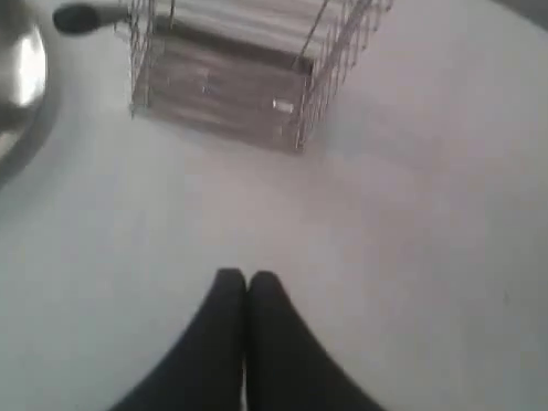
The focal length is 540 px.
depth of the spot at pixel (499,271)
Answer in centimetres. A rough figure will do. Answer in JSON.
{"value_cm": 50}
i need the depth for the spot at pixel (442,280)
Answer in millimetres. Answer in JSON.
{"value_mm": 480}
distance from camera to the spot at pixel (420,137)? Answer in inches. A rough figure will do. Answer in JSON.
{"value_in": 22}
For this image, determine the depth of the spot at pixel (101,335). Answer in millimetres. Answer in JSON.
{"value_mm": 379}
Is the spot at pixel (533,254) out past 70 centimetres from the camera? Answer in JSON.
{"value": false}
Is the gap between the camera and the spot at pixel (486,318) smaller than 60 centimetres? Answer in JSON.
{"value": true}
